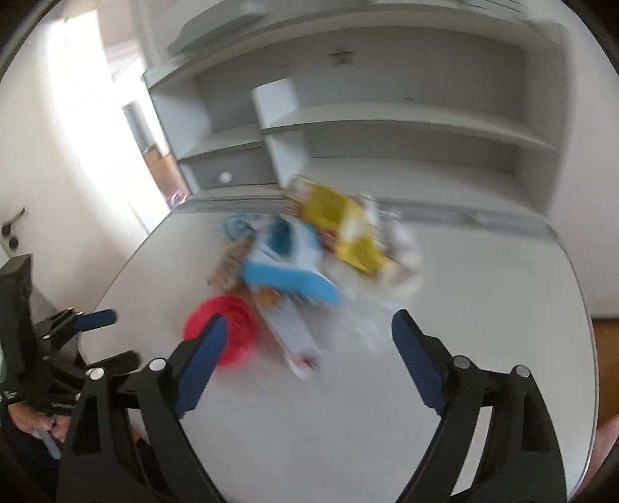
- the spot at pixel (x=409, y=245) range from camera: 0.238 meters.
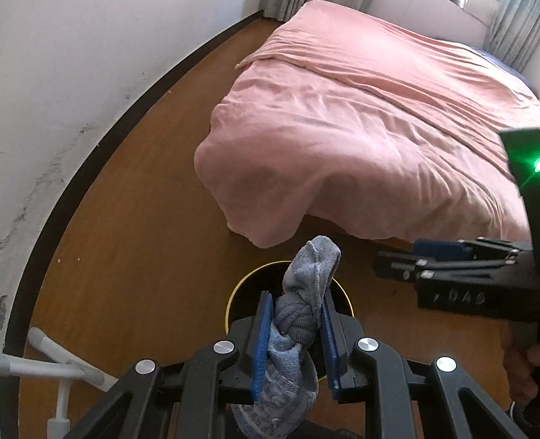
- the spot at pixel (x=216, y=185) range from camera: 0.439 meters.
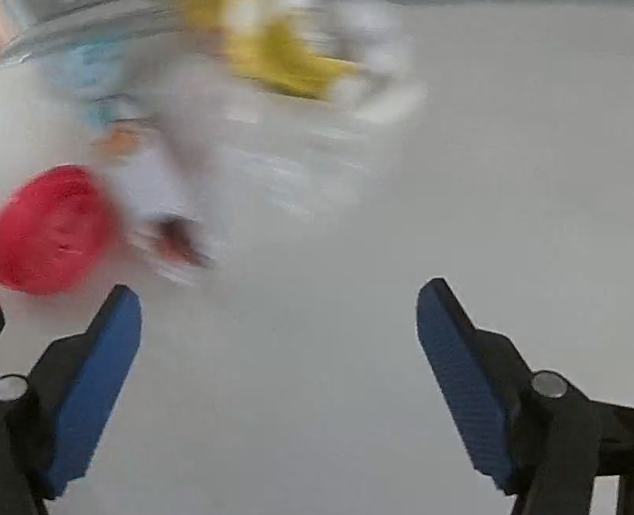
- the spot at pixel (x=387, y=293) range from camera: 0.193 meters.
